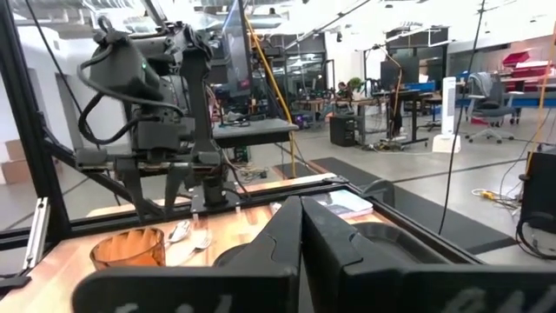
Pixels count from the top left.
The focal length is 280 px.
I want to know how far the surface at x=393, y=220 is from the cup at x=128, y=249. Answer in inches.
20.1 inches
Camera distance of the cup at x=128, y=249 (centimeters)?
41.4 centimeters
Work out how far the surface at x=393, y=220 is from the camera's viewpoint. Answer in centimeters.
60.5 centimeters
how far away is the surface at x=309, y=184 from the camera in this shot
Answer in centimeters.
84.0 centimeters
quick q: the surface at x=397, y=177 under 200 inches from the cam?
Yes
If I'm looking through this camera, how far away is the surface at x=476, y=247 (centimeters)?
184.4 centimeters
